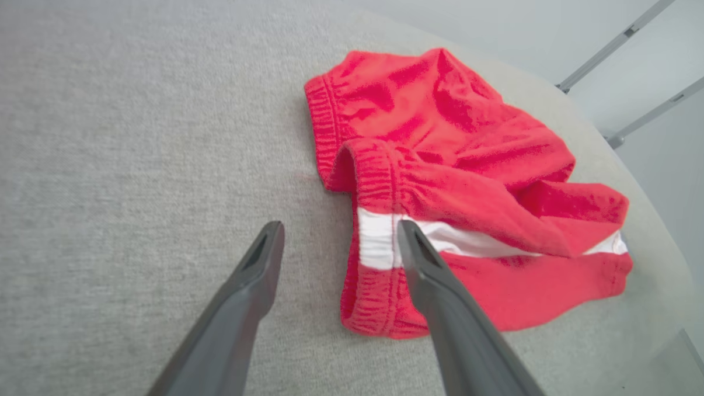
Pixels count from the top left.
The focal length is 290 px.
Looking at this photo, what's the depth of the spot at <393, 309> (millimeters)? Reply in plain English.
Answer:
The spot at <393, 309> lies at roughly 130 millimeters from the camera.
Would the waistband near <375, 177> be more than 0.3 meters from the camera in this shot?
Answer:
nope
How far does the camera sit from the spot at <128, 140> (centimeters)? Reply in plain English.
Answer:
The camera sees the spot at <128, 140> at a depth of 14.2 centimeters.
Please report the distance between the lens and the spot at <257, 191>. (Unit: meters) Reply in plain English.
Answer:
The spot at <257, 191> lies at roughly 0.159 meters from the camera.
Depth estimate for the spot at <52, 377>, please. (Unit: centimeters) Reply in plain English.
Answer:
The depth of the spot at <52, 377> is 9.4 centimeters.
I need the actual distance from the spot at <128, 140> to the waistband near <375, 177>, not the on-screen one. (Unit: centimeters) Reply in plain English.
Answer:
As the crow flies, the spot at <128, 140> to the waistband near <375, 177> is 12.7 centimeters.
